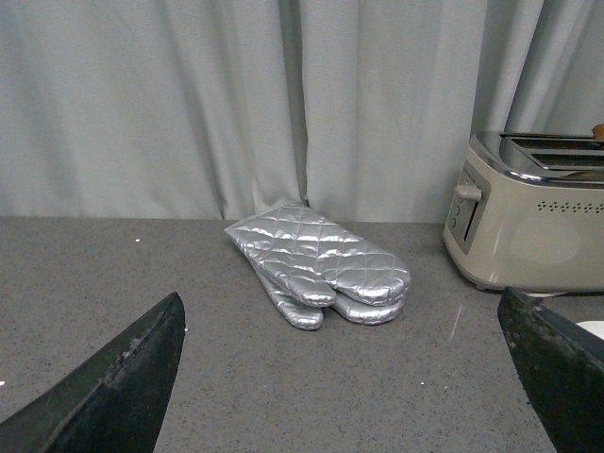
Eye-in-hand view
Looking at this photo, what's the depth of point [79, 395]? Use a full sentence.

From the lens, point [79, 395] is about 6.4 cm away.

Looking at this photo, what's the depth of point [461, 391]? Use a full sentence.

From the lens, point [461, 391] is about 39.4 cm away.

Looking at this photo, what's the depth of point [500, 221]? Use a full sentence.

From the lens, point [500, 221] is about 46.7 cm away.

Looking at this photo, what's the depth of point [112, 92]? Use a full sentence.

From the lens, point [112, 92] is about 55.6 cm away.

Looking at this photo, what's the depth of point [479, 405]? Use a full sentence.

From the lens, point [479, 405] is about 38.1 cm away.

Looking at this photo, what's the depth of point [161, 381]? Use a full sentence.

From the lens, point [161, 381] is about 8.4 cm away.

